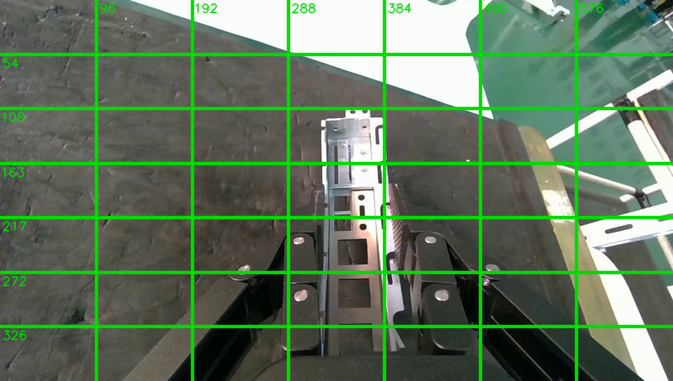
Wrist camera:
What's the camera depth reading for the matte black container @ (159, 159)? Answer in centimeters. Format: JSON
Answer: {"answer_cm": 17.1}
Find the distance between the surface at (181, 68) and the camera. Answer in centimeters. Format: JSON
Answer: {"answer_cm": 19.4}
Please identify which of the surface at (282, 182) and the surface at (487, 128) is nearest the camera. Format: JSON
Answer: {"answer": "surface at (282, 182)"}
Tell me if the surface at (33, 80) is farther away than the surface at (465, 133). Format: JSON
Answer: {"answer": false}
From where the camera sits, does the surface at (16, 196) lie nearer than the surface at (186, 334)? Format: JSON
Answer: {"answer": false}
